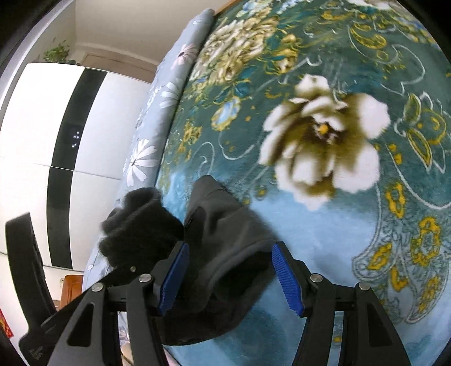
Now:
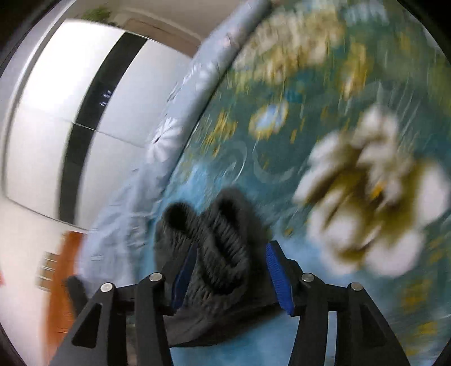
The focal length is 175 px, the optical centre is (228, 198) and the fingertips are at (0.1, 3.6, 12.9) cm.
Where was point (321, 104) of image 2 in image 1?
[265, 87]
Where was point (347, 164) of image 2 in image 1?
[294, 121]
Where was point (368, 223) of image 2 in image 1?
[325, 156]
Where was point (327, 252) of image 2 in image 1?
[299, 193]
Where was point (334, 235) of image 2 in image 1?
[300, 178]
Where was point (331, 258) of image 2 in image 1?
[304, 196]
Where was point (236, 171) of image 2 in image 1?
[209, 164]
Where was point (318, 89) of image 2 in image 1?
[261, 76]
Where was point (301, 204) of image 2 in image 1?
[265, 167]
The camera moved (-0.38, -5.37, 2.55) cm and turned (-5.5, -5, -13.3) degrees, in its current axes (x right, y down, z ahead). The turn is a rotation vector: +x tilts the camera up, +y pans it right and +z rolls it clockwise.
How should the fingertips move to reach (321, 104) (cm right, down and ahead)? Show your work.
Match in image 1: (265, 87)
Lens distortion: too large to triangulate
Depth ≈ 18.2 cm
Right of the camera ≈ 12.2 cm
Down from the camera ≈ -12.3 cm
Offset = (right, down, depth) - fingertips = (12.2, -12.3, 18.2) - (0.1, 3.6, 12.9) = (12.1, -15.9, 5.3) cm
Would the fingertips close on that exact spot? no
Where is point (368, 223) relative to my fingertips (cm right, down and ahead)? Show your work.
Match in image 1: (325, 156)
Lens distortion: too large to triangulate
Depth ≈ 11.7 cm
Right of the camera ≈ 12.5 cm
Down from the camera ≈ 2.3 cm
Offset = (right, down, depth) - fingertips = (12.5, 2.3, 11.7) - (0.1, 3.6, 12.9) = (12.4, -1.3, -1.2) cm
Would the fingertips close on that exact spot? no
